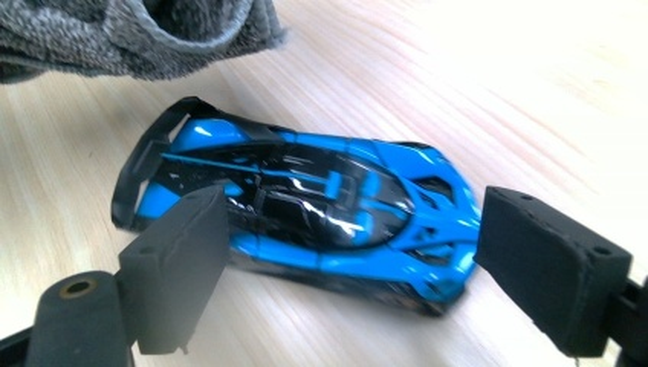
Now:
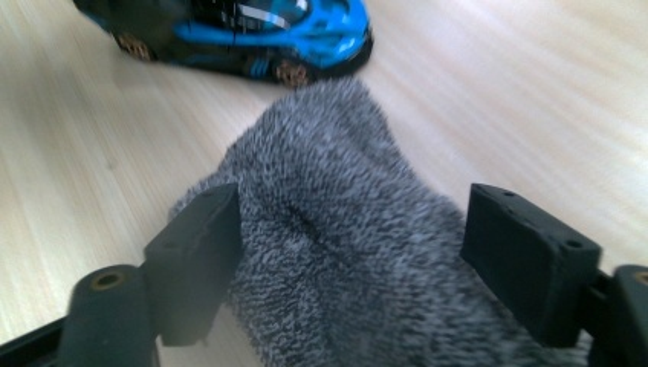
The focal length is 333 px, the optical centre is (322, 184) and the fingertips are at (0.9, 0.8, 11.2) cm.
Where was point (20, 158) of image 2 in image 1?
out of view
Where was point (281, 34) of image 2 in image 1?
[382, 249]
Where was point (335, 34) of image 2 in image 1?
[445, 243]
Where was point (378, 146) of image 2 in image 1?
out of view
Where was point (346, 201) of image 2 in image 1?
out of view
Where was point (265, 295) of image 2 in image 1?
out of view
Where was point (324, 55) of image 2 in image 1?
[443, 283]
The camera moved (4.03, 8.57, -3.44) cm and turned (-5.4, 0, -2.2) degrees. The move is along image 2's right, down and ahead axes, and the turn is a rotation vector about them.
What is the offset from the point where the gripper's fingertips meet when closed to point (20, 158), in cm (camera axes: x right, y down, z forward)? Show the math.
Same point in image 1: out of view, so can't triangulate
Depth by eye ≈ 16.4 cm
Right of the camera = (x - centre x) · depth / focal length = (20 - 322) · 16.4 / 333 = -14.9 cm
Down from the camera = (y - centre y) · depth / focal length = (158 - 184) · 16.4 / 333 = -1.3 cm
Offset = (right, down, depth) - fingertips = (-14.9, -1.3, 16.4) - (0.9, 0.8, 11.2) = (-15.8, -2.1, 5.2) cm
Is that point where the fingertips would close? no
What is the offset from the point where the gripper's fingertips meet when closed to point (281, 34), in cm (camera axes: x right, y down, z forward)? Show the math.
Same point in image 1: (382, 249)
Lens distortion: small
Corrected for the turn = (382, 249) rotated by (5.4, 0, 2.2) degrees = (379, 219)
Shift in y = 219 - 34 = 185 px
Pixels from centre = 219 - 184 = 35 px
Depth = (focal length · move down - pixels from centre · move ahead) / shift = (333 · 8.57 - 35 · (-3.44)) / 185 = (2853.81 - (-120.4)) / 185 = 2974.21 / 185 = 16.1 cm
Right of the camera = (x - centre x) · depth / focal length = (281 - 322) · 16.1 / 333 = -2.0 cm
Down from the camera = (y - centre y) · depth / focal length = (34 - 184) · 16.1 / 333 = -7.3 cm
Offset = (right, down, depth) - fingertips = (-2.0, -7.3, 16.1) - (0.9, 0.8, 11.2) = (-2.9, -8.1, 4.9) cm
Is that point where the fingertips would close? no
